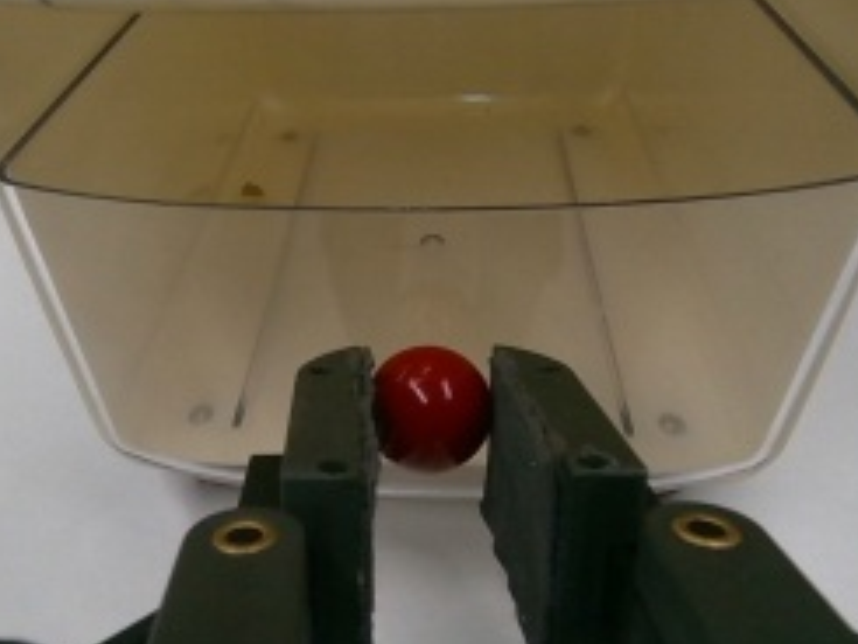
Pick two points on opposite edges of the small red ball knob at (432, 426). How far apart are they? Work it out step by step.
Physical size ≈ 1.7 cm
Opposite edges: (432, 348), (432, 470)
Size in the image = 470 - 348 = 122 px
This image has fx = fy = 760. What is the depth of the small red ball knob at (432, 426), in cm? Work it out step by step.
Distance from the camera = focal length * physical size / size in the image = 760 * 1.7 / 122 = 10.6 cm
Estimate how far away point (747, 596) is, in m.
0.06
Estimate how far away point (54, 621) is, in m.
0.15
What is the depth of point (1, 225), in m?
0.26
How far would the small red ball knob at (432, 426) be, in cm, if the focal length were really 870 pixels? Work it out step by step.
Distance from the camera = focal length * physical size / size in the image = 870 * 1.7 / 122 = 12.1 cm
